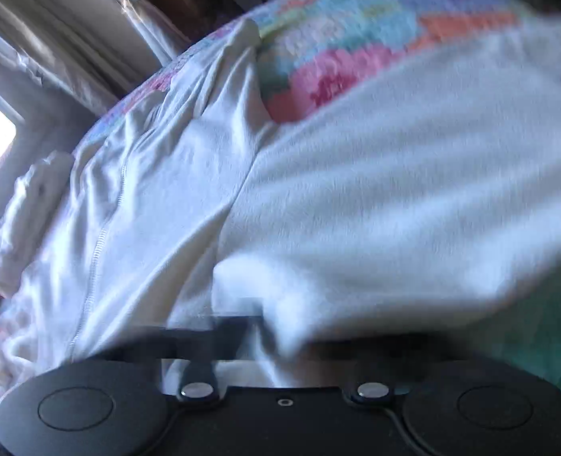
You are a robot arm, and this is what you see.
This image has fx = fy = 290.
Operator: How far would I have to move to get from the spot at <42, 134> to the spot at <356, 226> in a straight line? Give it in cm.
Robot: about 172.8 centimetres
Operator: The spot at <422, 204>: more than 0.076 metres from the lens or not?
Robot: yes
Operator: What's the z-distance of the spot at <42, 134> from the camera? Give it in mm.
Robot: about 1155 millimetres
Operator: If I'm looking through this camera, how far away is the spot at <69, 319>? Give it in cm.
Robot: about 27.6 centimetres
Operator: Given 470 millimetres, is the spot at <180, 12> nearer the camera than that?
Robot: no
